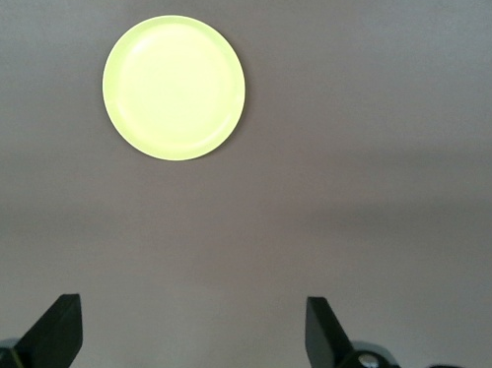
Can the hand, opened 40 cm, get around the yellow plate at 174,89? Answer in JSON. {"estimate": true}
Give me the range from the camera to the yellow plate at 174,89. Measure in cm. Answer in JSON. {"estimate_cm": 50}
